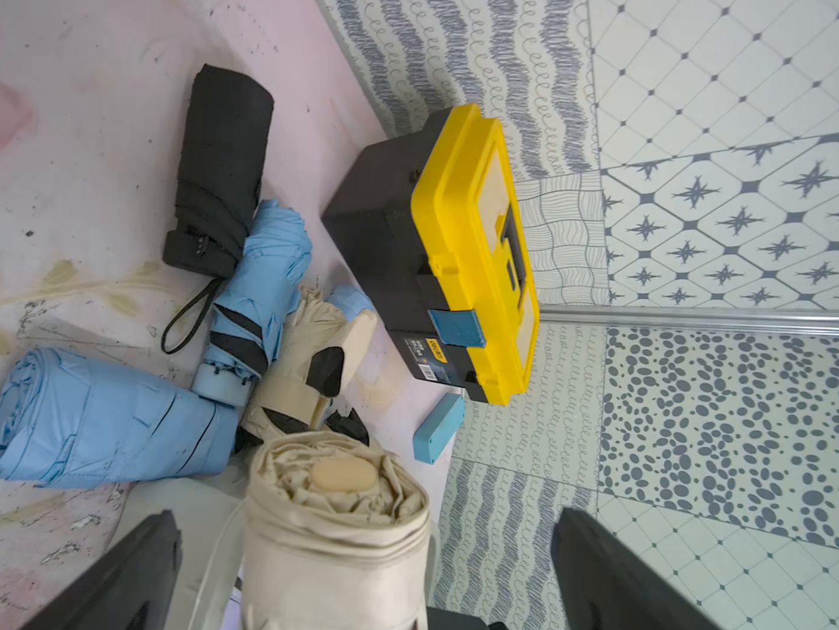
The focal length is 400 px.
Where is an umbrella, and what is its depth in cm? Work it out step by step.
Position in the image: (334, 568)
Edges: (244, 553), (428, 554)
Span in pixels = √((428 − 244)² + (554 − 553)²) = 184 px
Actual span ≈ 5.7 cm
Distance = focal length × actual span ÷ span in pixels = 400 × 5.7 ÷ 184 = 12.4 cm
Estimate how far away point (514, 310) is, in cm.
52.5
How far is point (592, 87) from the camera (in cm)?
48.5
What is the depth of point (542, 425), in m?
0.85
